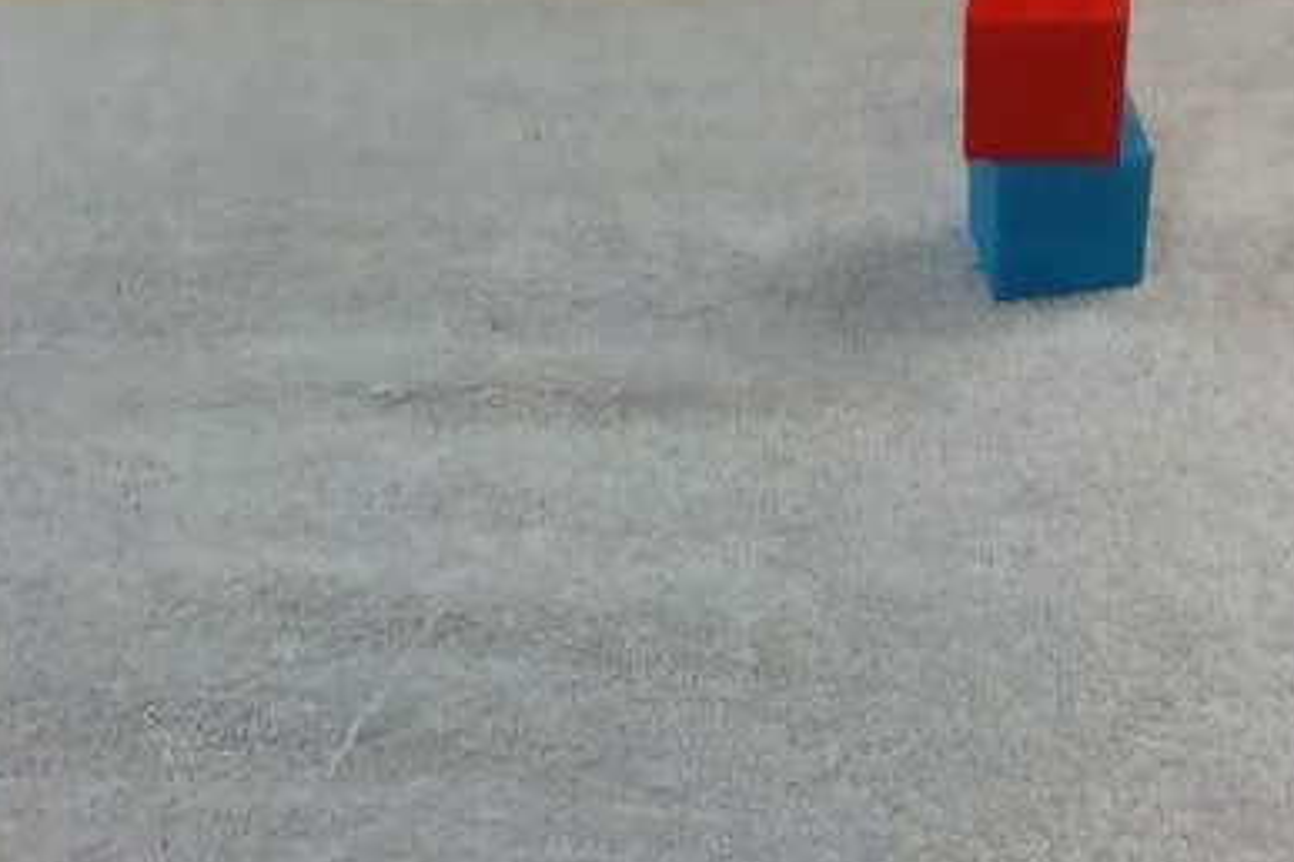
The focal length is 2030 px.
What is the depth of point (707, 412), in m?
0.509
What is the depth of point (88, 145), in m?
0.635
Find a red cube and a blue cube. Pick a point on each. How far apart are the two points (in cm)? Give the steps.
Red cube: at (1048, 1), depth ≈ 48.7 cm
Blue cube: at (1054, 225), depth ≈ 52.0 cm
Gap across the image ≈ 4.8 cm
Depth gap = 52.0 - 48.7 = 3.3 cm
Distance = √(gap across the image² + depth gap²) = √(4.8² + 3.3²) = 5.8 cm
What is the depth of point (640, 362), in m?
0.526
